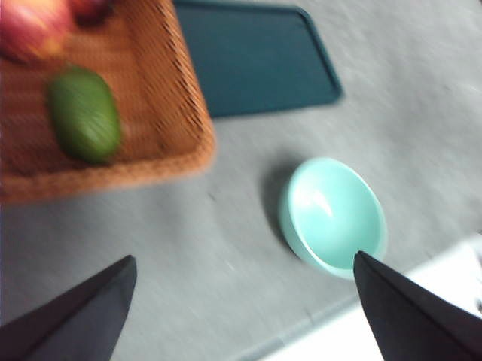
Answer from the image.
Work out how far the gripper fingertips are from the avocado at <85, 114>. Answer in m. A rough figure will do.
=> I'd put it at 0.20 m.
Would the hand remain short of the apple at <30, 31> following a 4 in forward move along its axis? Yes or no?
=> yes
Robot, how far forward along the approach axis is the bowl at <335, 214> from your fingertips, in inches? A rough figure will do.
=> That'd be 11 in.
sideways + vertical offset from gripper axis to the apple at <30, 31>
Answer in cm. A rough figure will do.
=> The gripper should go 17 cm to the left and 9 cm up.
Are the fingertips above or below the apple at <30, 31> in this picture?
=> In the picture, the fingertips are below the apple at <30, 31>.
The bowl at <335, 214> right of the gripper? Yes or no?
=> yes
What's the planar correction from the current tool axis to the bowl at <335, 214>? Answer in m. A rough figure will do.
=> Aligning the claw with the bowl at <335, 214> in the gripper's own frame takes 0.11 m to the right and 0.11 m down.
